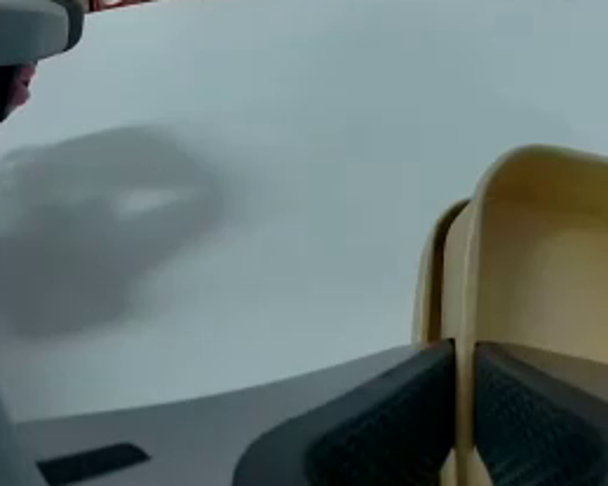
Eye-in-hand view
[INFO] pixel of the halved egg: Halved egg not visible.
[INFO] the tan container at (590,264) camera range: 0.12 m.
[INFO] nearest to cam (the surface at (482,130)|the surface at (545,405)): The surface at (545,405).
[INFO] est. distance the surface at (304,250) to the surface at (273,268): 0.02 m.
